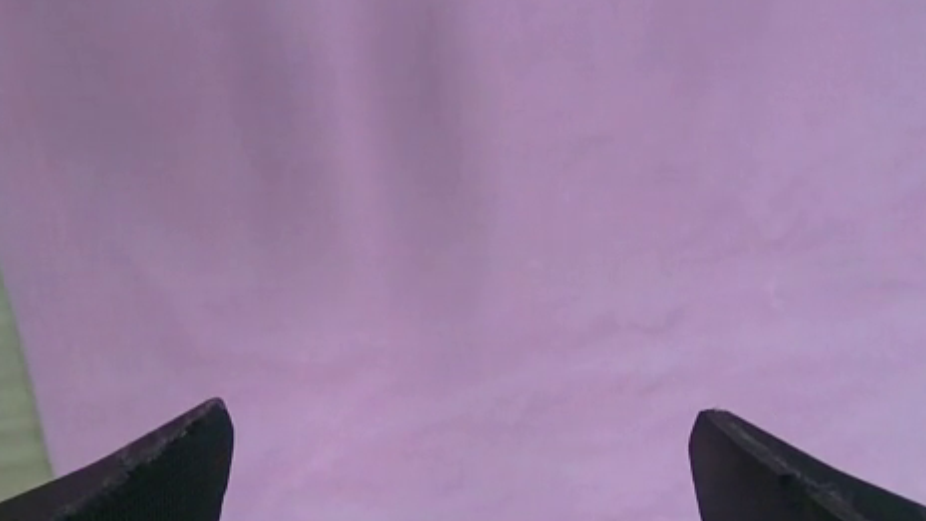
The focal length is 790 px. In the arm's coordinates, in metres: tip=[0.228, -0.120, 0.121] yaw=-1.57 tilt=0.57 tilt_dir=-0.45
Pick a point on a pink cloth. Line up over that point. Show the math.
Pink cloth: pixel (479, 160)
Spot straight below the gripper: (375, 260)
Offset right in the picture: about 0.034 m
Offset up in the picture: about 0.030 m
Picture right, in the arm's axes = (cos(yaw), sin(yaw)) = (cos(-1.57), sin(-1.57)) = (0.001, -1.000)
Picture up, in the arm's axes = (-sin(yaw), cos(yaw)) = (1.000, 0.001)
Move = offset right * picture right + offset up * picture up = 0.034 * (0.001, -1.000) + 0.030 * (1.000, 0.001) = (0.030, -0.034) m
New position = tip + move = (0.228, -0.120) + (0.030, -0.034) = (0.258, -0.154) m
Distance to move = sqrt(0.030^2 + (-0.034)^2) = 0.045 m
Lined up before the move (within 0.02 m)? 0.045 >= 0.02, so no
